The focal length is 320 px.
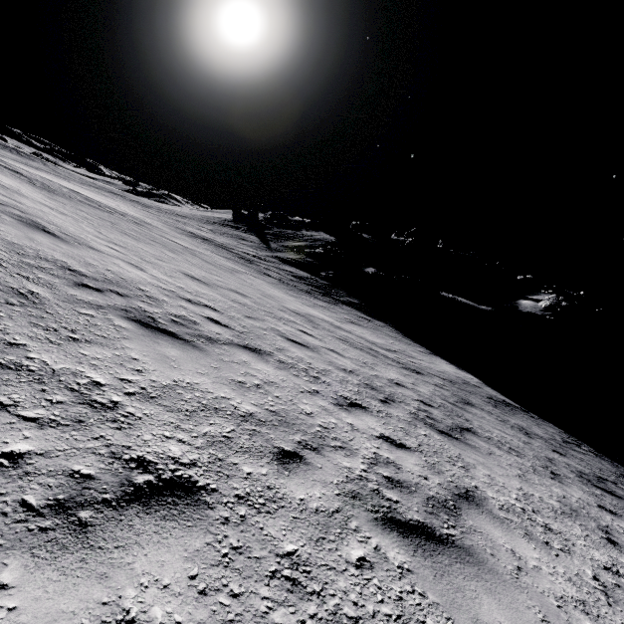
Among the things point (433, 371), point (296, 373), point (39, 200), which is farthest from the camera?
point (433, 371)

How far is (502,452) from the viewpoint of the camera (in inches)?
294

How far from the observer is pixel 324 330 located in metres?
12.8

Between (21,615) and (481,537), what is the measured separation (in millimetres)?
3895

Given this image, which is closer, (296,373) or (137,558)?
(137,558)

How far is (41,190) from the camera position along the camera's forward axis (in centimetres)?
1230

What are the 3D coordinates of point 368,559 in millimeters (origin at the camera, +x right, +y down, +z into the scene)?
(424, 1856, 2392)

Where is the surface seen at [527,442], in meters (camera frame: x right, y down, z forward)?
(6.82, 4.13, 10.11)

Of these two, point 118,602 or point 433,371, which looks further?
point 433,371

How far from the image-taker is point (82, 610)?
52.8 inches

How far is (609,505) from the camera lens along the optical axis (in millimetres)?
7386

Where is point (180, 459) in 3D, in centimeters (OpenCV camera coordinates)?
(-101, 113, 245)

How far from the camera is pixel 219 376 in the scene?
4.21 metres

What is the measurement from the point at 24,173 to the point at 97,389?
18.5 m

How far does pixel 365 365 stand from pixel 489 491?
520cm

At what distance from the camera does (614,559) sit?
4569 mm

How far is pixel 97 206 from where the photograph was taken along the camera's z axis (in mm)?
15991

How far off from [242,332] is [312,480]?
433cm

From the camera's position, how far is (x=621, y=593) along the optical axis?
3.72m

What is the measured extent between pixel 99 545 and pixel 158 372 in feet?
6.96

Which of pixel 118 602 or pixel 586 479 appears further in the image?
pixel 586 479

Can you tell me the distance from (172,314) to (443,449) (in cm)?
545

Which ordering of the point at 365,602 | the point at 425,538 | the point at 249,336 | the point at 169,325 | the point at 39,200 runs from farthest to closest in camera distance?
1. the point at 39,200
2. the point at 249,336
3. the point at 169,325
4. the point at 425,538
5. the point at 365,602
